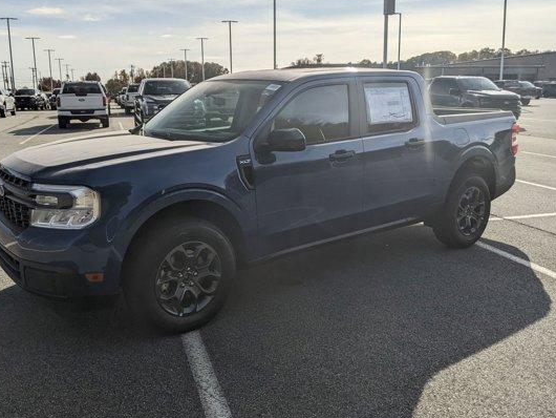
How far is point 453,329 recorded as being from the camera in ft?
12.7

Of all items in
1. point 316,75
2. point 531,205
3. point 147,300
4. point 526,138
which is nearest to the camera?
point 147,300

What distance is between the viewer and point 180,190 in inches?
140

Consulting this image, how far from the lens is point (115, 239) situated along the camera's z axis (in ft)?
11.0

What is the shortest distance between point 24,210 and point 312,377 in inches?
83.9

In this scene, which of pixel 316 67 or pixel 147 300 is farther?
pixel 316 67

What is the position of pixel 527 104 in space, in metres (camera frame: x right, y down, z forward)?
(17.60, -7.40, 39.15)

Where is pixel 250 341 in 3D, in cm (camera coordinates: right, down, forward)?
(-19, 89, 368)

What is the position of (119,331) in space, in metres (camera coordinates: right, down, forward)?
(-1.11, 0.85, 3.79)

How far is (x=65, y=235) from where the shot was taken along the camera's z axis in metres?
3.28

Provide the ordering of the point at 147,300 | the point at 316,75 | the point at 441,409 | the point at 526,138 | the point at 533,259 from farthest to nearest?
the point at 526,138 > the point at 533,259 > the point at 316,75 > the point at 147,300 > the point at 441,409

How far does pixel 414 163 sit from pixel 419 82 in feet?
2.74

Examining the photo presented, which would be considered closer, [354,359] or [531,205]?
[354,359]

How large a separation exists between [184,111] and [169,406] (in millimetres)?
2724

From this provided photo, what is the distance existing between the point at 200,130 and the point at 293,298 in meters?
1.54

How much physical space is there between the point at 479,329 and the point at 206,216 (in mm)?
2067

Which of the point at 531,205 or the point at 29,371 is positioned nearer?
the point at 29,371

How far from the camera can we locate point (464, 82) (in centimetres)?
2161

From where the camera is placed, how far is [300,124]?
13.9 ft

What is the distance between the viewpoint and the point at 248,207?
12.8 ft

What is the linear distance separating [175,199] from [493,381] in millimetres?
2201

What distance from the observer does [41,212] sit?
134 inches

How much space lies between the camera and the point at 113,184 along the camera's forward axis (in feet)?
11.0
